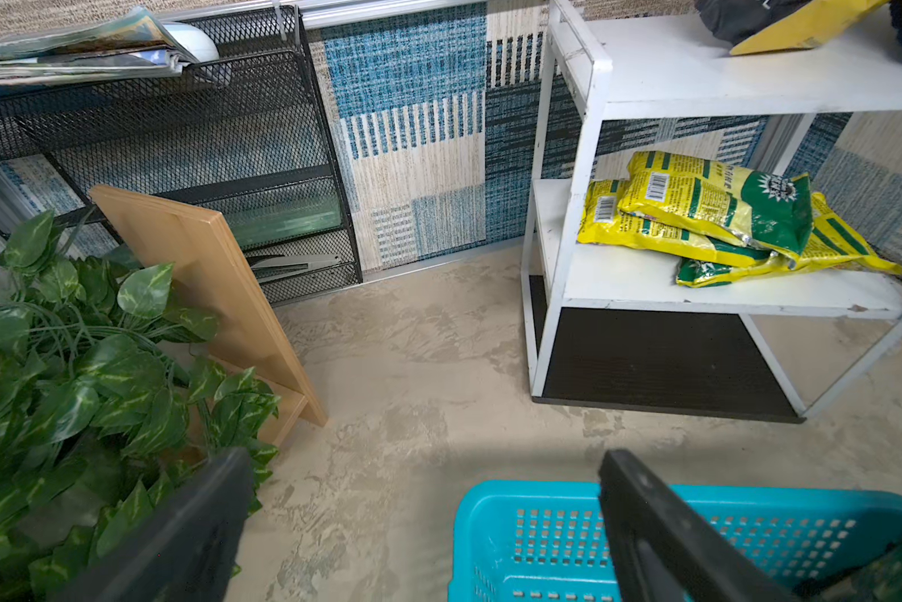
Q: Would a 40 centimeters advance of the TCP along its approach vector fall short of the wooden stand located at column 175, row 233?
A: no
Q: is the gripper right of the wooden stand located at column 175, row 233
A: yes
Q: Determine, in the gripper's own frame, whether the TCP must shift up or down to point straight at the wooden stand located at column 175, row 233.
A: Move the gripper down.
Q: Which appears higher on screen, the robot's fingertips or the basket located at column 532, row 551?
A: In the shot, the robot's fingertips appear higher than the basket located at column 532, row 551.
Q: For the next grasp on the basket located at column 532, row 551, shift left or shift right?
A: Right!
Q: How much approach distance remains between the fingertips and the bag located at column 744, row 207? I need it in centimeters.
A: Around 24.8 centimeters forward.
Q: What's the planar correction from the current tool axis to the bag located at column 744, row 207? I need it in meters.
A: It's 0.274 meters right and 0.029 meters down in the gripper's frame.
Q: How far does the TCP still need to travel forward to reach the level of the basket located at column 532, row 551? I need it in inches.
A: 5.0 inches along the approach axis.
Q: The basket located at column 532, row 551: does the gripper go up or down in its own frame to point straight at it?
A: It's down.
